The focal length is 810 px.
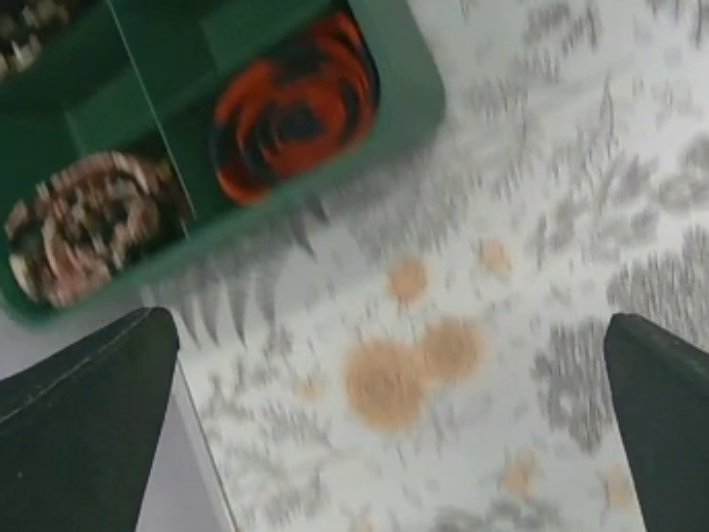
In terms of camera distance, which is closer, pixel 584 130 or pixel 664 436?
pixel 664 436

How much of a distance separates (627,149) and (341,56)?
12.7 cm

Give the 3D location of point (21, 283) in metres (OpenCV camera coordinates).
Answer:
(-0.163, 0.008, 0.404)

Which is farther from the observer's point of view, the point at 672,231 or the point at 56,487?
the point at 672,231

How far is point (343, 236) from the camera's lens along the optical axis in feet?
1.333

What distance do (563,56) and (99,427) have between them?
0.284 metres

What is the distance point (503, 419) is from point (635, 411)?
0.253 meters

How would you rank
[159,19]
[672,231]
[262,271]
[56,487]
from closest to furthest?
[56,487] < [672,231] < [159,19] < [262,271]

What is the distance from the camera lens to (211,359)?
1.493 feet

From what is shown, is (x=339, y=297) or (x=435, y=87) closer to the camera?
(x=435, y=87)

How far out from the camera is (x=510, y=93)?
1.172 feet

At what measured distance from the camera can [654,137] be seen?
1.086 feet

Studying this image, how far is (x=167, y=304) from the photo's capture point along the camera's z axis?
1.525ft

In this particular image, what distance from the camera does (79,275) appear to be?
0.394 m

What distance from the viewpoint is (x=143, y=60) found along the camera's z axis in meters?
0.370

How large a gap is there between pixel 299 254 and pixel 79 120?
163 millimetres

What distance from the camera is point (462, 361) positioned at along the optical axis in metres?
0.385

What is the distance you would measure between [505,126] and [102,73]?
22.5 cm

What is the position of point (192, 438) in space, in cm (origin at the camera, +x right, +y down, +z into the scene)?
(-9.3, 9.8, 47.5)

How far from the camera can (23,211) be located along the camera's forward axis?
40.4 centimetres

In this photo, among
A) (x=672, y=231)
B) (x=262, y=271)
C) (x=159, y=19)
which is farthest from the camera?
(x=262, y=271)

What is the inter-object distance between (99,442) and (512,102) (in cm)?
28.1

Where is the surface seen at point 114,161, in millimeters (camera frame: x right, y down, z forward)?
(-111, -49, 380)
